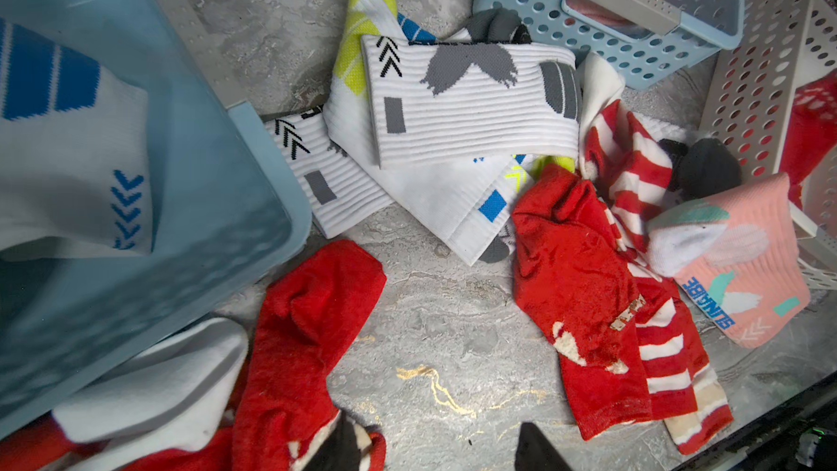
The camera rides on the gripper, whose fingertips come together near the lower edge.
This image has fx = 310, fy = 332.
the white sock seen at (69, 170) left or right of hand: left
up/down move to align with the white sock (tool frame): up by 6cm
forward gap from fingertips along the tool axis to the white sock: 9cm
